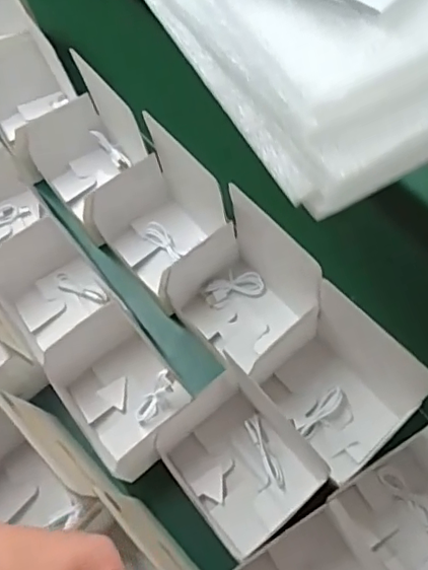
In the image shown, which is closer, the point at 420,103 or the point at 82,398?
the point at 420,103

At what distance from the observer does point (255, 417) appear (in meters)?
0.701

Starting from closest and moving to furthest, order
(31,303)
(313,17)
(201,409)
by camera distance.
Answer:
(313,17)
(201,409)
(31,303)

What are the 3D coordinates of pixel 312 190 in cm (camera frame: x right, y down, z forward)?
(5.0, -4.8, 28.6)

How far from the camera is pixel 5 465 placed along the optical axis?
71.0 cm

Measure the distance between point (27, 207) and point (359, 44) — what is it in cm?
68.3

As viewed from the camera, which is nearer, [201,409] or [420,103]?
[420,103]

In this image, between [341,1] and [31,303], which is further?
[31,303]

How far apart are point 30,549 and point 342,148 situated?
1.067 feet

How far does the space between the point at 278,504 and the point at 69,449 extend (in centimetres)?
23.7

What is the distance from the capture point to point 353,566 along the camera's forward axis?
0.634 m

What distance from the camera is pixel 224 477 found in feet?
2.226

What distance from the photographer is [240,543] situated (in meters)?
0.645

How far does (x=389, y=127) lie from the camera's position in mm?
262

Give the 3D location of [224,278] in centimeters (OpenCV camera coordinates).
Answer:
(1.4, -0.9, 76.6)

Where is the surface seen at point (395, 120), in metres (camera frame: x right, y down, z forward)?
(0.084, -0.077, 0.261)

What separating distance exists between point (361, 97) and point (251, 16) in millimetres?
72

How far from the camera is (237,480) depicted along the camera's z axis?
67.5 cm

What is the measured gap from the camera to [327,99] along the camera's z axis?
0.246 metres

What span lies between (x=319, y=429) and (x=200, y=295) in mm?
221

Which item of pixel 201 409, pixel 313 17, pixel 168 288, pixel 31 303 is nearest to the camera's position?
pixel 313 17

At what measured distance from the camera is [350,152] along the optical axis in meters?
0.262

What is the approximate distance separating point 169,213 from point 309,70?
57.6cm
